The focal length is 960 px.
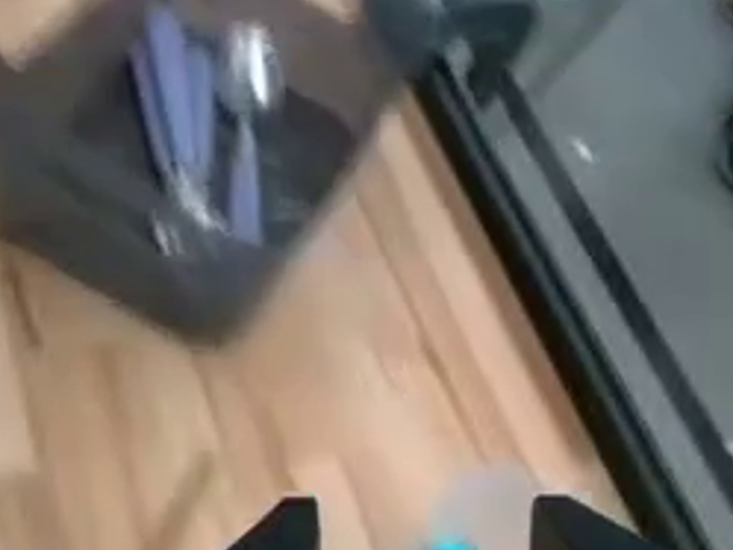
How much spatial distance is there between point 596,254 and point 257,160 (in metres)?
1.51

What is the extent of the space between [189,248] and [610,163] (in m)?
1.83

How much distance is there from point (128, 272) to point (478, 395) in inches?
6.76

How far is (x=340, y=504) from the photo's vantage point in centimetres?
38.5

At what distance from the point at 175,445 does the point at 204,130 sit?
16.4 cm

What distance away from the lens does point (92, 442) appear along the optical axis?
0.36 metres

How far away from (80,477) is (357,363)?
13.6cm

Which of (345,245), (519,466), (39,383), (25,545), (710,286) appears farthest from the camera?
(710,286)

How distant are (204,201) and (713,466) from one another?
1462mm

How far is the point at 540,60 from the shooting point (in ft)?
7.25

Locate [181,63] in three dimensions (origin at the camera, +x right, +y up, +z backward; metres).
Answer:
(-0.090, 0.102, -0.476)

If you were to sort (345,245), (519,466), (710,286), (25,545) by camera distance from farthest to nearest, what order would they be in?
1. (710,286)
2. (345,245)
3. (519,466)
4. (25,545)

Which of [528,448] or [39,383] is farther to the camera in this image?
[528,448]

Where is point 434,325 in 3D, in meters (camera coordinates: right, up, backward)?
(0.033, -0.025, -0.464)

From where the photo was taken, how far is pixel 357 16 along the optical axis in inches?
20.07

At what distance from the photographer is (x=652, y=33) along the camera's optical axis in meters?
2.46

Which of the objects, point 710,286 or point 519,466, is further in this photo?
point 710,286

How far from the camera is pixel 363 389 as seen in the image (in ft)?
1.39

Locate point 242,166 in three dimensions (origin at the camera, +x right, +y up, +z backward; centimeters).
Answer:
(-5.9, 5.1, -46.1)

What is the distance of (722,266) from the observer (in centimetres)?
201.5

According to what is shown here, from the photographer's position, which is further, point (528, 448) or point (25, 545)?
point (528, 448)

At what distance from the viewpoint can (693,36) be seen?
252.8 centimetres

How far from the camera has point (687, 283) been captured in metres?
1.94
